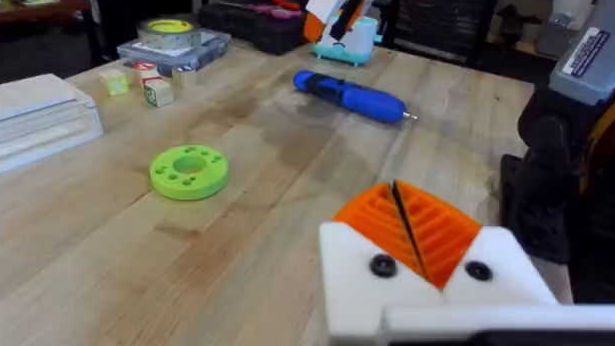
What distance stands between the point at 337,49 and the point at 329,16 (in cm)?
29.0

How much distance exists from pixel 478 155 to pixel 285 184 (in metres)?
0.312

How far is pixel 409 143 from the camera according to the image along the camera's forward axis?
563 mm

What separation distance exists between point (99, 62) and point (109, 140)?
236.5 cm

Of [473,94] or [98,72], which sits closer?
[98,72]

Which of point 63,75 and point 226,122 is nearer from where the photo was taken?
point 226,122

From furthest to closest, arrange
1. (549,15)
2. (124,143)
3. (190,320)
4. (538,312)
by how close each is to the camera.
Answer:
(549,15), (124,143), (190,320), (538,312)

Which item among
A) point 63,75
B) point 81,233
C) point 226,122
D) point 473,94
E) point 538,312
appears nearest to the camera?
point 538,312

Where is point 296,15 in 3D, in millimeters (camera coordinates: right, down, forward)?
(-26, -354, 821)

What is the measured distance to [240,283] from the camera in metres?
0.327

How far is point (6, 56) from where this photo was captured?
2478 mm

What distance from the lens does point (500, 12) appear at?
1.801 m

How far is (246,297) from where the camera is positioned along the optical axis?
1.037 ft

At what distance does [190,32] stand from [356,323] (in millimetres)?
700

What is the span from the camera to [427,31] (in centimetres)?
176.8

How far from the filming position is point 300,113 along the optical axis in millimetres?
600

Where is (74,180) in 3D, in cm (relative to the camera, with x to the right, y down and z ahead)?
(-26.5, 0.9, 41.1)

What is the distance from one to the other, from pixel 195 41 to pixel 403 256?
68.6 centimetres

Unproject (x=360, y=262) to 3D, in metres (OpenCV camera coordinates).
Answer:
(0.017, 0.028, 0.114)

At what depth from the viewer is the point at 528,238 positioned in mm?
401

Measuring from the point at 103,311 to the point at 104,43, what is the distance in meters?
2.680

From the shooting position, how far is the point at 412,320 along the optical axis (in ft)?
0.274

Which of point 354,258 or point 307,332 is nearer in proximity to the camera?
point 354,258
